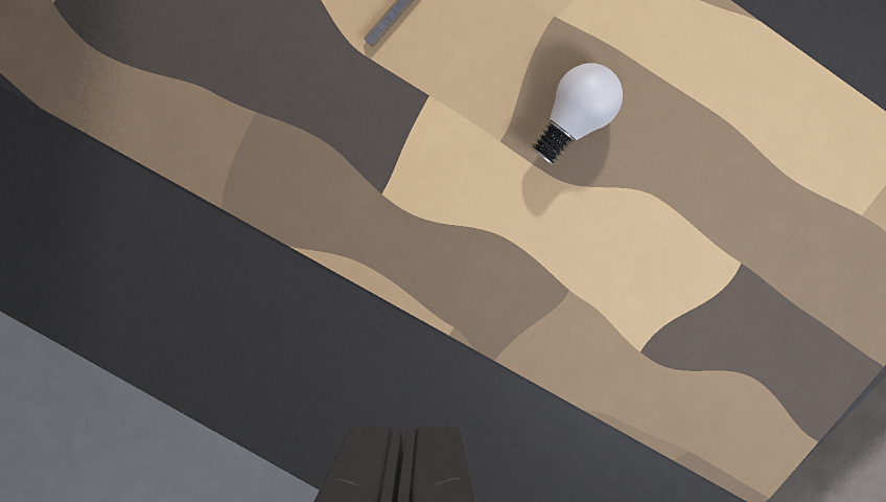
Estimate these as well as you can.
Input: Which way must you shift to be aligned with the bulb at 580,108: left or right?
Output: Right.
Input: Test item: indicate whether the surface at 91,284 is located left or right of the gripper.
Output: Left.
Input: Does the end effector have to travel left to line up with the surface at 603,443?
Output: No.
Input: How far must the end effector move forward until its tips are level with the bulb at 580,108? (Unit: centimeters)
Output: Approx. 20.0 cm.
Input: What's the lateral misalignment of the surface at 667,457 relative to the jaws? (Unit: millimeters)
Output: Right 143 mm.
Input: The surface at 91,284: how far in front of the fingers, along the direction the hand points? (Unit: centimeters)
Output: Approx. 22.3 cm.
